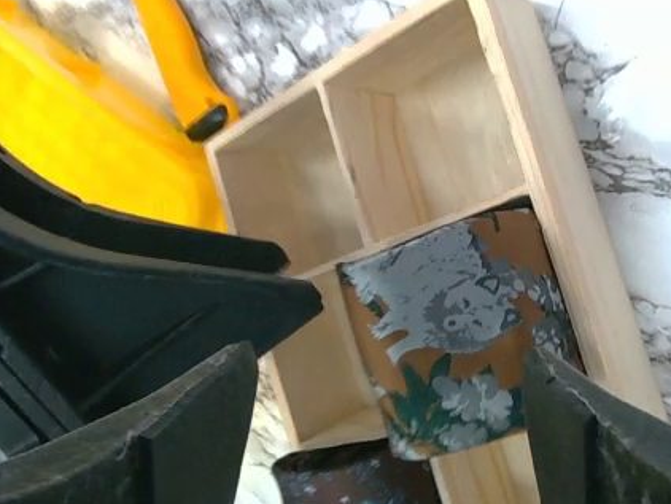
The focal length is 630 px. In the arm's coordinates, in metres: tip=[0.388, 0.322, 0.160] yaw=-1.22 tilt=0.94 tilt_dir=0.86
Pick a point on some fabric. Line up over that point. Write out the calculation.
Fabric: pixel (449, 307)
Where the gripper would land: (481, 331)
Error right in the picture ≈ -0.009 m
Error up in the picture ≈ 0.008 m
Picture right, in the arm's axes = (cos(yaw), sin(yaw)) = (cos(-1.22), sin(-1.22)) = (0.344, -0.939)
Picture up, in the arm's axes = (-sin(yaw), cos(yaw)) = (0.939, 0.344)
Move = error right × picture right + error up × picture up = -0.009 × (0.344, -0.939) + 0.008 × (0.939, 0.344) = (0.004, 0.011) m
Target = tip + move = (0.388, 0.322) + (0.004, 0.011) = (0.392, 0.333) m
Distance to move = √(0.004² + 0.011²) = 0.012 m
Already lined up (within 0.02 m)? 0.012 < 0.02, so yes
